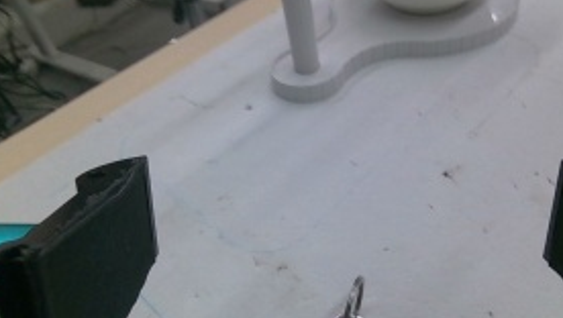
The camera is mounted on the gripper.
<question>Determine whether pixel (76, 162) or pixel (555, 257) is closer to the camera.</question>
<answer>pixel (555, 257)</answer>
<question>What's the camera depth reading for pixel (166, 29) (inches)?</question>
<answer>70.8 in</answer>
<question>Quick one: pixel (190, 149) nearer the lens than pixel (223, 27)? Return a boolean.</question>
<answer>true</answer>
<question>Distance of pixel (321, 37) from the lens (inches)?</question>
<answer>14.6 in</answer>
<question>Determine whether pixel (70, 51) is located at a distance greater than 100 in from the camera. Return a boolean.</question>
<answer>false</answer>
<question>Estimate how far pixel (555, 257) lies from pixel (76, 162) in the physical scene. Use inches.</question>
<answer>12.4 in</answer>
